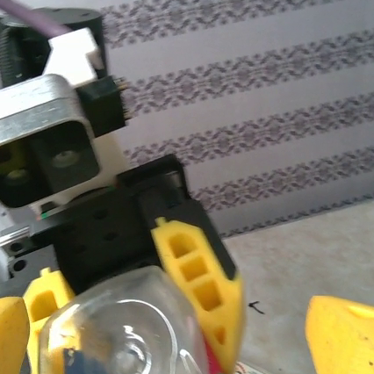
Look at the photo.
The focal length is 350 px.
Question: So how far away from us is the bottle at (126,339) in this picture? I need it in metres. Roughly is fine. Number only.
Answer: 0.10

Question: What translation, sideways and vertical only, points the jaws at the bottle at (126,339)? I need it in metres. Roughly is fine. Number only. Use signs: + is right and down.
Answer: (-0.01, +0.01)

